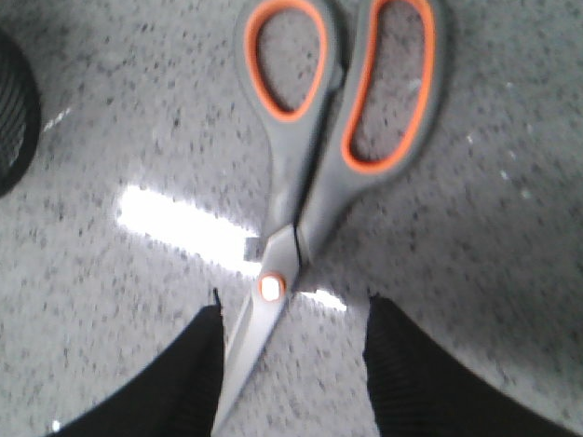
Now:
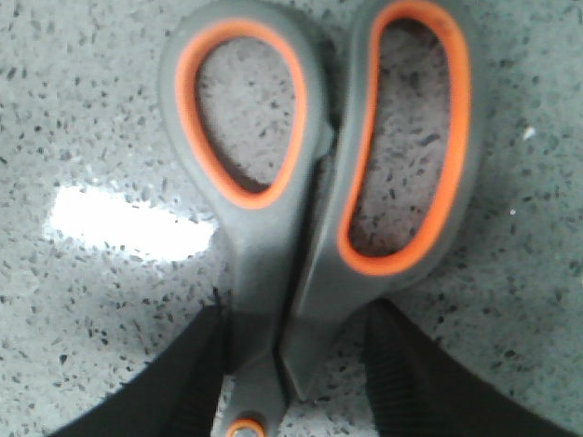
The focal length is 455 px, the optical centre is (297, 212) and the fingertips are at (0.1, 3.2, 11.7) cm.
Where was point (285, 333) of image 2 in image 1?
[302, 212]
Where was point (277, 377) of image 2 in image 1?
[295, 246]
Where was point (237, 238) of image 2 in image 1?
[274, 142]
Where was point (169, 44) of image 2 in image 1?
[244, 9]
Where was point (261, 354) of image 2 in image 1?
[285, 228]
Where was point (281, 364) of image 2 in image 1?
[298, 236]
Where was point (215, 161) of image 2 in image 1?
[266, 91]
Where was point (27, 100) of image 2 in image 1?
[152, 45]
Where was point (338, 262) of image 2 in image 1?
[340, 161]
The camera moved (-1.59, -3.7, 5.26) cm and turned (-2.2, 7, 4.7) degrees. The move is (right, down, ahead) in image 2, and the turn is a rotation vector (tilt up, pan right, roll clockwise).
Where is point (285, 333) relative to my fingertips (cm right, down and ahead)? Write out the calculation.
Same point in image 1: (302, 212)
Lens distortion: small
Without the rotation = (302, 212) rotated by (2.2, -7, -4.7) degrees = (246, 196)
Disparity in y = 196 - 333 = -137 px
Pixels from centre = 196 - 212 = -16 px
Depth = (focal length * move down - pixels from centre * move ahead) / disparity = (455 * (-3.7) - (-16) * 5.26) / (-137) = (-1683.5 - (-84.16)) / (-137) = -1599.34 / (-137) = 11.7 cm
Right of the camera = (x - centre x) * depth / focal length = (285 - 297) * 11.7 / 455 = -0.3 cm
Down from the camera = (y - centre y) * depth / focal length = (333 - 212) * 11.7 / 455 = 3.1 cm
From the fingertips = (right, down, depth) - fingertips = (-0.3, 3.1, 11.7) - (0.1, 3.2, 11.7) = (-0.4, -0.1, 0.0) cm
Between the fingers? yes
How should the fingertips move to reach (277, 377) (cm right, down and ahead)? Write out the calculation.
Same point in image 1: (295, 246)
Lens distortion: small
Without the rotation = (295, 246) rotated by (2.2, -7, -4.7) degrees = (241, 231)
Disparity in y = 231 - 377 = -146 px
Pixels from centre = 231 - 212 = 19 px
Depth = (focal length * move down - pixels from centre * move ahead) / disparity = (455 * (-3.7) - 19 * 5.26) / (-146) = (-1683.5 - 99.94) / (-146) = -1783.44 / (-146) = 12.2 cm
Right of the camera = (x - centre x) * depth / focal length = (277 - 297) * 12.2 / 455 = -0.5 cm
Down from the camera = (y - centre y) * depth / focal length = (377 - 212) * 12.2 / 455 = 4.4 cm
From the fingertips = (right, down, depth) - fingertips = (-0.5, 4.4, 12.2) - (0.1, 3.2, 11.7) = (-0.6, 1.2, 0.5) cm
Between the fingers? maybe
